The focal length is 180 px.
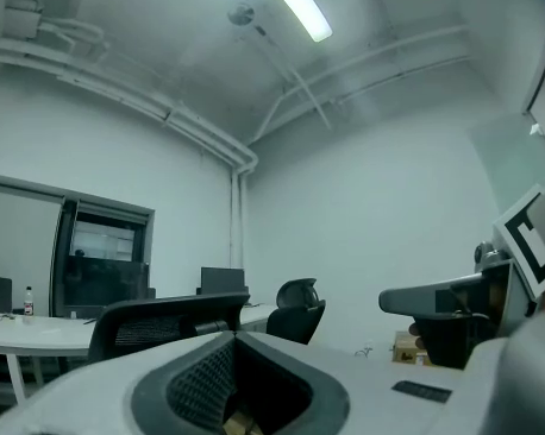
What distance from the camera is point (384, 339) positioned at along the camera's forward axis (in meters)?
1.599

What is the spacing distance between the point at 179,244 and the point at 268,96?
2575mm

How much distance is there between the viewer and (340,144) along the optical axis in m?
2.466

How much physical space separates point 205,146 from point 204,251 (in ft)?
4.743

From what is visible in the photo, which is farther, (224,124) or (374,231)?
(224,124)

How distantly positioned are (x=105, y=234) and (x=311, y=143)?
9.795ft

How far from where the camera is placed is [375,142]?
88.11 inches

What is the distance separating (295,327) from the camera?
0.914 m

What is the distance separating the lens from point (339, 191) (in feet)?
7.572

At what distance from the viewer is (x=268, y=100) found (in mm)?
2718

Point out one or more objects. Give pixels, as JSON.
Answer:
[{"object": "mesh backrest", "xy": [163, 323]}]

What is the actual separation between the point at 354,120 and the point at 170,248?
2934mm

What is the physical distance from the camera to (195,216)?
81.55 inches

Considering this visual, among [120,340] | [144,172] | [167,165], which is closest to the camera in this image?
[120,340]

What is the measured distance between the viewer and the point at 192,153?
229.2cm

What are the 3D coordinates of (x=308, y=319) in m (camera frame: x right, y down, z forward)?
(0.239, 0.598, 0.981)

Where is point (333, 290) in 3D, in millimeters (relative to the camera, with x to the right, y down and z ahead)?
(749, 838, 2014)

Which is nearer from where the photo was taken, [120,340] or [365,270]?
[120,340]
